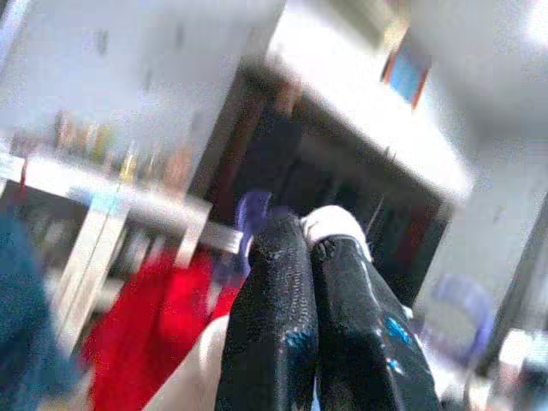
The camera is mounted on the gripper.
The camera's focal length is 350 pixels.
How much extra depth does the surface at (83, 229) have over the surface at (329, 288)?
1053mm, approximately.
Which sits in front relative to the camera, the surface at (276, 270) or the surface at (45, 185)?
The surface at (276, 270) is closer to the camera.
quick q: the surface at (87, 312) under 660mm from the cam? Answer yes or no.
No
